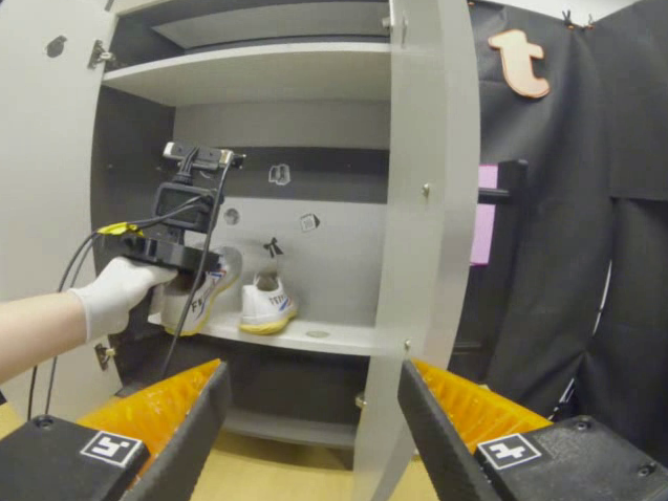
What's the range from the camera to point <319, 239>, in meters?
0.692m
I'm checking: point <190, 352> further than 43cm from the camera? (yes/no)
yes
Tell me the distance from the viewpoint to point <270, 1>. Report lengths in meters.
0.403m
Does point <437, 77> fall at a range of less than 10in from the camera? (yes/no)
yes
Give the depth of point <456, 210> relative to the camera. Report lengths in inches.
5.4in
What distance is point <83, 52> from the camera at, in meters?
0.317m
